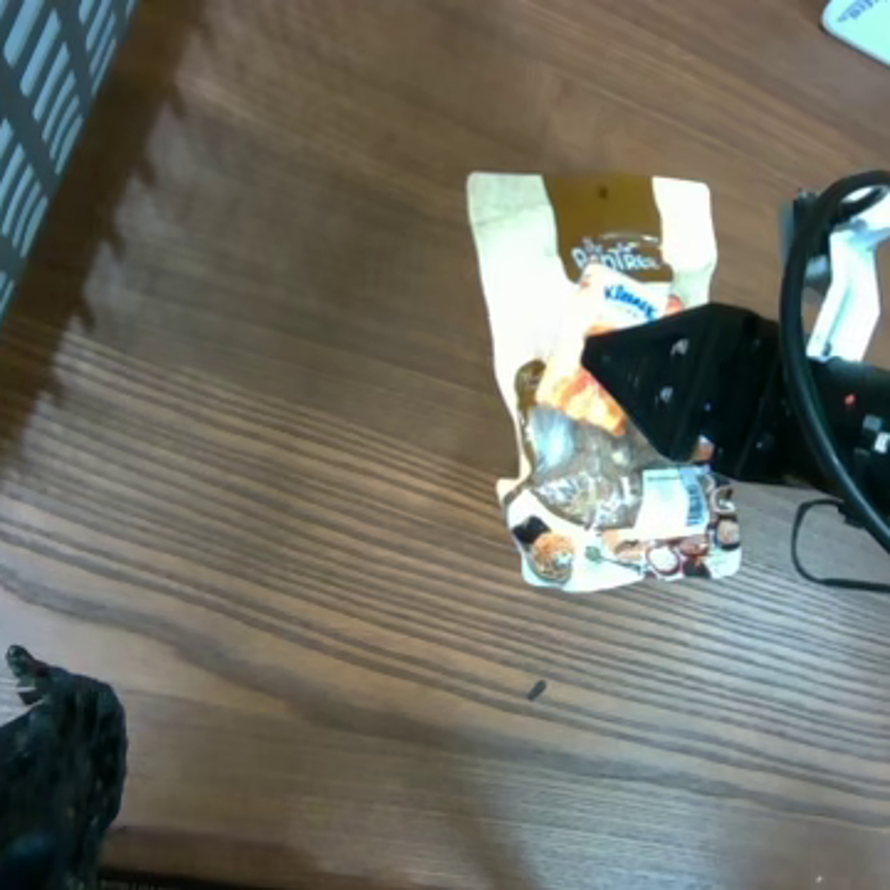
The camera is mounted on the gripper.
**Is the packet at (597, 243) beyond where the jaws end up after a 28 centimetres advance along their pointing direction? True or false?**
true

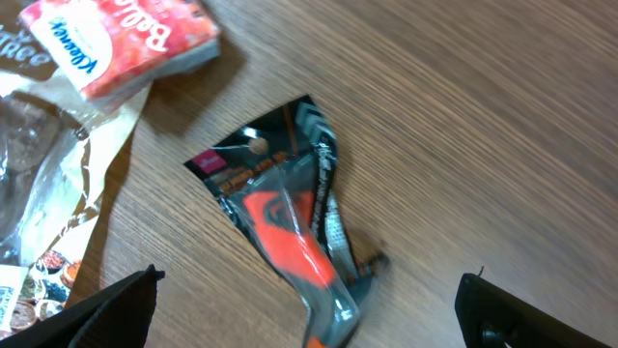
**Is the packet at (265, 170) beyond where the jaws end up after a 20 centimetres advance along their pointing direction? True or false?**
false

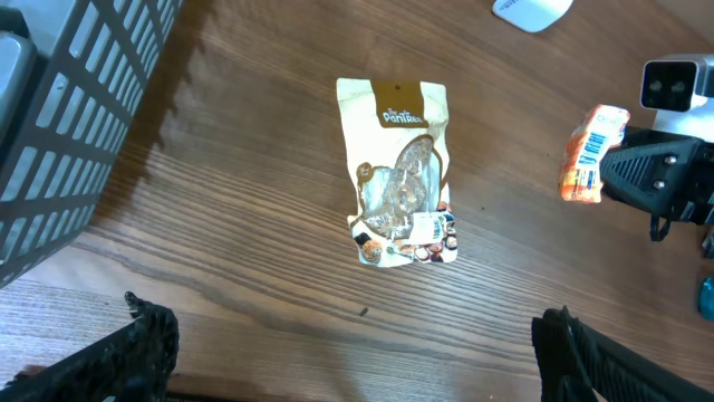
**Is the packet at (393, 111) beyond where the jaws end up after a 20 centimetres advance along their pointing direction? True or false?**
true

